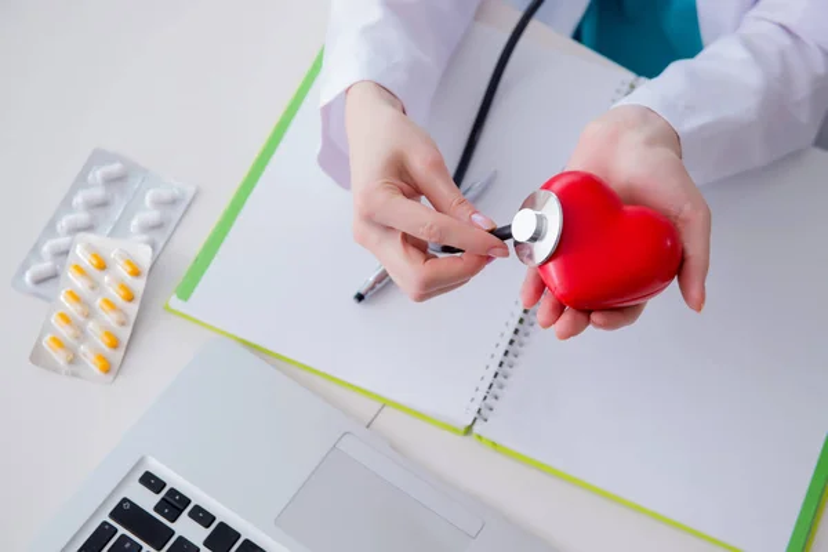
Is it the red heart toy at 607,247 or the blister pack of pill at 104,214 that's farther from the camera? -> The blister pack of pill
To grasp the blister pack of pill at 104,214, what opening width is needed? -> 8.1 centimeters
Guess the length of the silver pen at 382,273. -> 12.7 centimeters
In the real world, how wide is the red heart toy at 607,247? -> 8.7 centimeters
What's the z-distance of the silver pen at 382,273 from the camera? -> 78.0 centimeters
